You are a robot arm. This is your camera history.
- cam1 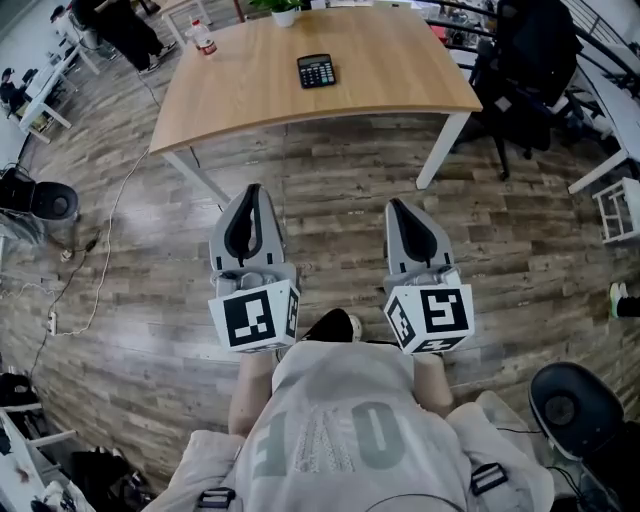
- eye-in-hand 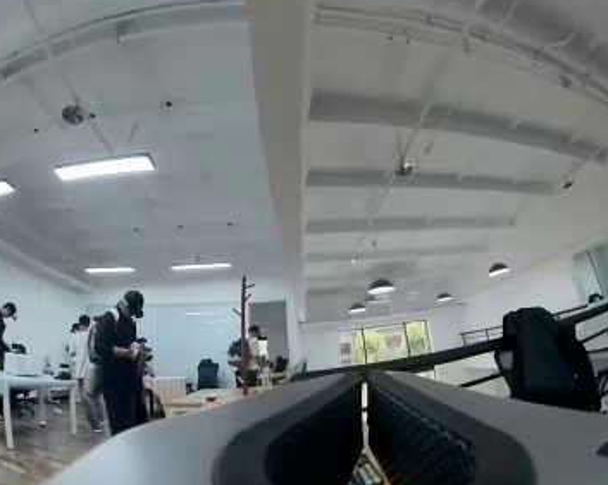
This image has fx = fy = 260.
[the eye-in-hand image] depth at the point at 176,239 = 6.01 meters
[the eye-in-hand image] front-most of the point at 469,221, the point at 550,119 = the point at 550,119
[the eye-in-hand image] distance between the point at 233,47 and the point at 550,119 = 4.38 meters
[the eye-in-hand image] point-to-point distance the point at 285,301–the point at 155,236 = 3.35 meters
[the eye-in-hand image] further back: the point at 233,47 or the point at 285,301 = the point at 285,301
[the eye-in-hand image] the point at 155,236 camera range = 5.80 meters
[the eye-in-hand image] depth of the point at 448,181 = 4.28 meters
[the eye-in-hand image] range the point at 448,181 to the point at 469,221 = 2.12 meters
